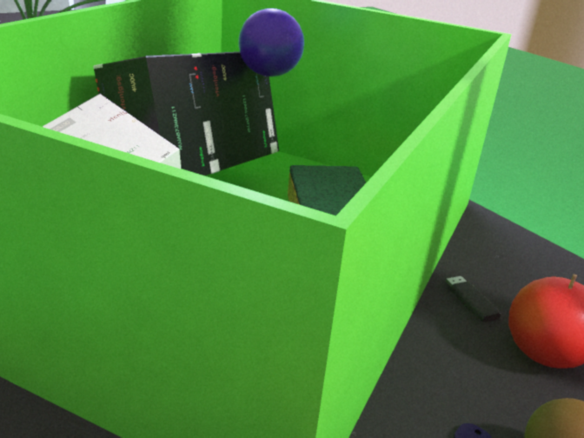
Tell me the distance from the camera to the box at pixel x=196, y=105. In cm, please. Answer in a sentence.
Along the camera's viewing axis, the box at pixel x=196, y=105 is 47.7cm out.
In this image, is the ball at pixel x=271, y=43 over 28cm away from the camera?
yes
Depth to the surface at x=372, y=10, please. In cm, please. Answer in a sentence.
The camera is separated from the surface at x=372, y=10 by 56.6cm.
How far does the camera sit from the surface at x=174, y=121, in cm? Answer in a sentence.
Along the camera's viewing axis, the surface at x=174, y=121 is 45.4cm out.
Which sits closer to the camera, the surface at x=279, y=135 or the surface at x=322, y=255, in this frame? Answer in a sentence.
When the surface at x=279, y=135 and the surface at x=322, y=255 are compared by distance to the camera, the closer is the surface at x=322, y=255.
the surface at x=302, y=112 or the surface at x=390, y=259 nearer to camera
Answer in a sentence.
Looking at the surface at x=302, y=112 and the surface at x=390, y=259, what sits nearer the lens is the surface at x=390, y=259.
